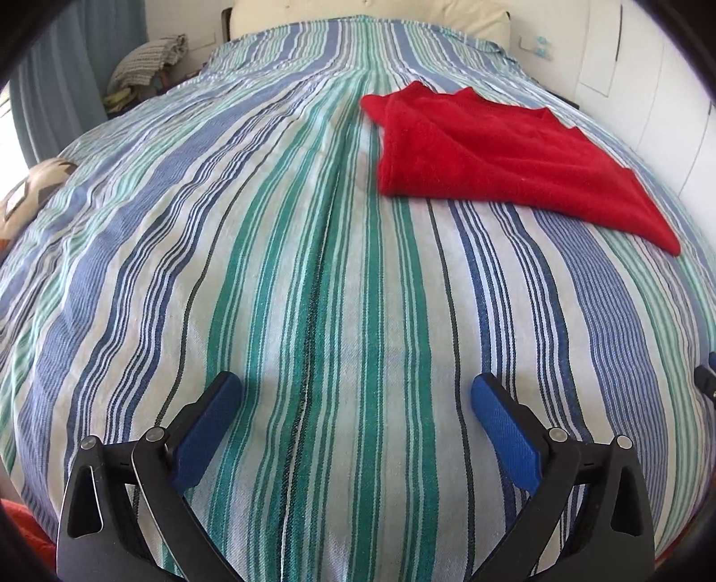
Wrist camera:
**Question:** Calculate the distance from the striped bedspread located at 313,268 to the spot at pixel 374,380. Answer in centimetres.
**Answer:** I get 5.7 centimetres.

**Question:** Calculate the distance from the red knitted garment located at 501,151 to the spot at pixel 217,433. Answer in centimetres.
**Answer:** I get 24.3 centimetres.

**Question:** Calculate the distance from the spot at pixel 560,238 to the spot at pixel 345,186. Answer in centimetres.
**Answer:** I get 14.3 centimetres.

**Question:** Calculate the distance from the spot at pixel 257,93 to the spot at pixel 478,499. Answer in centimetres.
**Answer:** I get 54.7 centimetres.

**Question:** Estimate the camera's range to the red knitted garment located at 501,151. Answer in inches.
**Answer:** Looks like 6.7 inches.

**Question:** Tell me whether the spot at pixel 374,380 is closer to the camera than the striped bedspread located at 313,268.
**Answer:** Yes.

